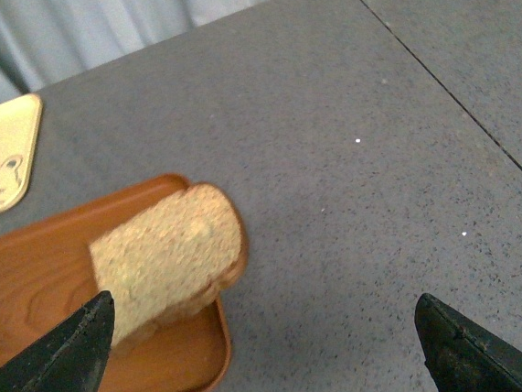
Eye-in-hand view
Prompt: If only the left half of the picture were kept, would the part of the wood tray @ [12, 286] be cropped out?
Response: no

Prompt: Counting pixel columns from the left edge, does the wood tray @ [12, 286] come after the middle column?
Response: no

